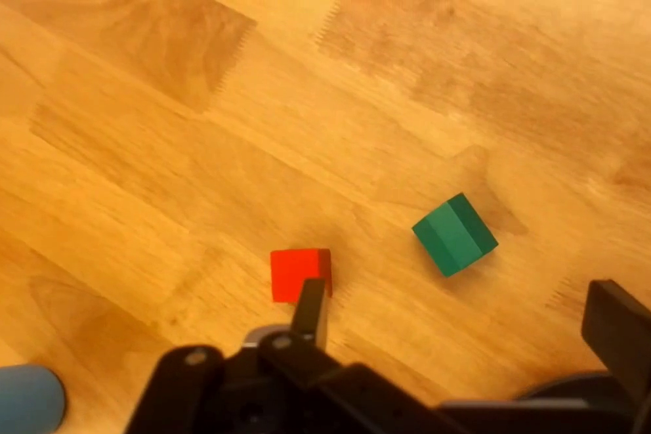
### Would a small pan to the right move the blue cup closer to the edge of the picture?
yes

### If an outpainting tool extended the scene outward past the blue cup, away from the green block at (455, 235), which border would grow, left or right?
left

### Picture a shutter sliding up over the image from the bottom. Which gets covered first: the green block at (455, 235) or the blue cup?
the blue cup

